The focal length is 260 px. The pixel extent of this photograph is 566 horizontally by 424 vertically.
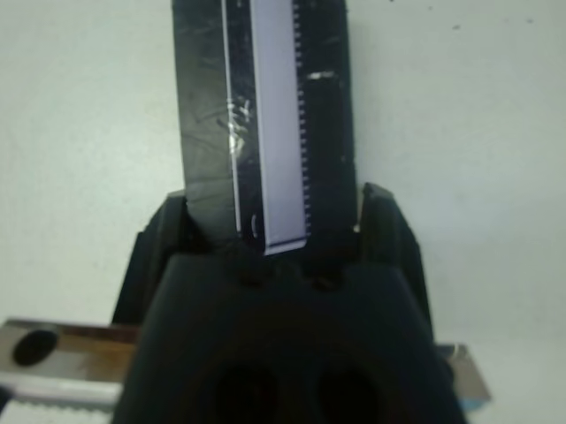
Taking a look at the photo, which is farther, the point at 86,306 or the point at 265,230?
the point at 86,306

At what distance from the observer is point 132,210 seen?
11.0 centimetres

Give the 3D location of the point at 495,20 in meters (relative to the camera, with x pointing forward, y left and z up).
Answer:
(0.106, -0.097, 0.082)

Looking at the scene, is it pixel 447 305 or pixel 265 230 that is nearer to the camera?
pixel 265 230

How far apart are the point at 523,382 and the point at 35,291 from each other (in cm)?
21.3

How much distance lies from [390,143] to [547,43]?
0.272ft

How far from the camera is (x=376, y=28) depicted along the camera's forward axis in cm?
10.7

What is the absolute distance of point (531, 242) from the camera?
0.105 metres

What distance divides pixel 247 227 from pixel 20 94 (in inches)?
4.64

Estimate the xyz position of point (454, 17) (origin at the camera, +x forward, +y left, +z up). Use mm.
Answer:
(106, -78, 82)

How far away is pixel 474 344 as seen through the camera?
0.108 meters

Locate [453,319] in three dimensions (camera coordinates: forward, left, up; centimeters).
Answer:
(10.7, -7.7, -4.4)

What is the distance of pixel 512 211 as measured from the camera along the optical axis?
105 millimetres

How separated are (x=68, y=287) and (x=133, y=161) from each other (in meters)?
0.061

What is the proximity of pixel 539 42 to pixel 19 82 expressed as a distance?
225mm

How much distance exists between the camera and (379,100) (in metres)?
0.107

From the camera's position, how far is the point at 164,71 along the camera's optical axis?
0.360 ft

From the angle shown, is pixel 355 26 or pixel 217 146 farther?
pixel 355 26

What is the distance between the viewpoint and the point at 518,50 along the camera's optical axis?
105 millimetres

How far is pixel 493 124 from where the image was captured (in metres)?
0.105
